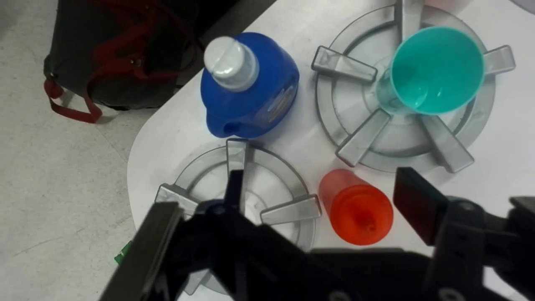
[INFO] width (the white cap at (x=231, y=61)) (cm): 2.9
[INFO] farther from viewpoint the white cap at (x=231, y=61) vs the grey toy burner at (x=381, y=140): grey toy burner
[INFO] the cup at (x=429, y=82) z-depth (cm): 21.0
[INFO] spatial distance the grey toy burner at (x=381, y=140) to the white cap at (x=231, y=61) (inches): 6.0
